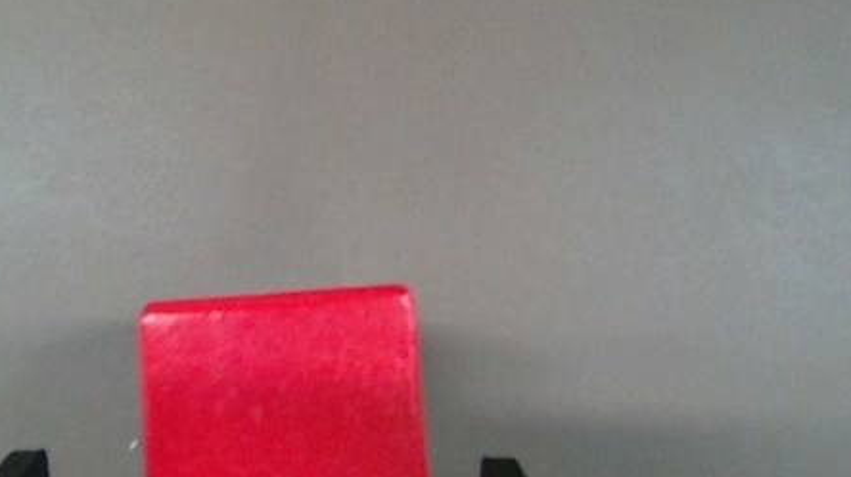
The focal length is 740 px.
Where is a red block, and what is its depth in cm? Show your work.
Location: (284, 433)
Endpoints: (142, 447), (423, 427)
Apparent size = sqrt((423 - 142)**2 + (447 - 427)**2) = 282 px
Actual size ~ 5.0 cm
Distance from the camera = focal length * actual size / apparent size = 740 * 5.0 / 282 = 13.1 cm
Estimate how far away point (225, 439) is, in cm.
13.1
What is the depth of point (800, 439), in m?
0.23
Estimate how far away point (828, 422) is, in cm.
23.1
